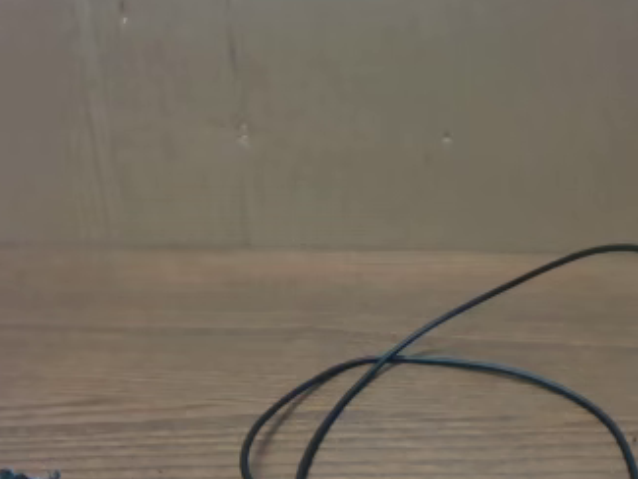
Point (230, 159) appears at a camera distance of 63.0 cm.
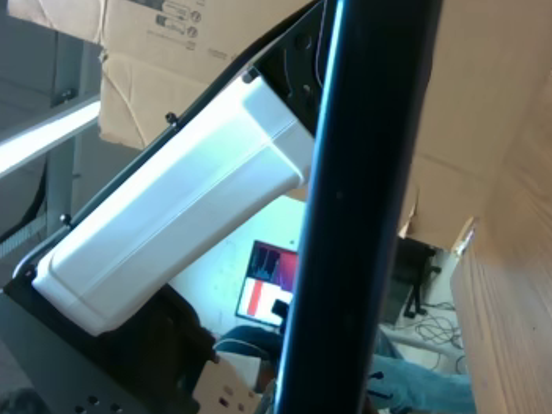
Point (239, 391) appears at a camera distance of 37.2 cm.
